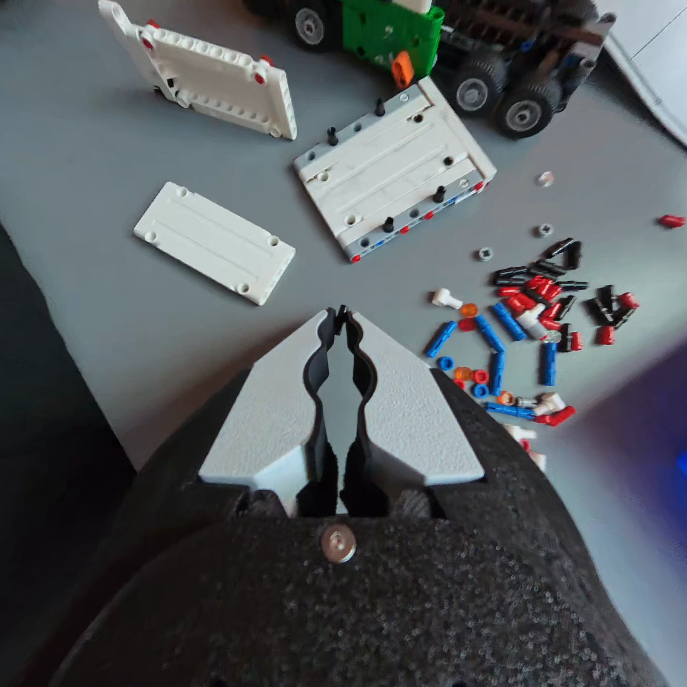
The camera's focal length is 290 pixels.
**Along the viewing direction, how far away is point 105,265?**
It's 6.9 inches away.

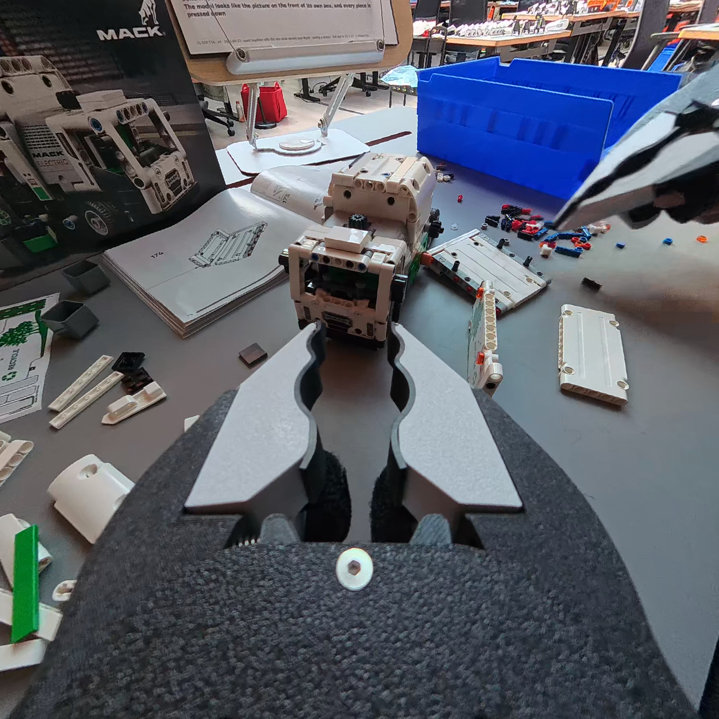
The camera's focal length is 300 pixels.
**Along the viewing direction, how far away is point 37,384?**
It's 8.6 inches away.

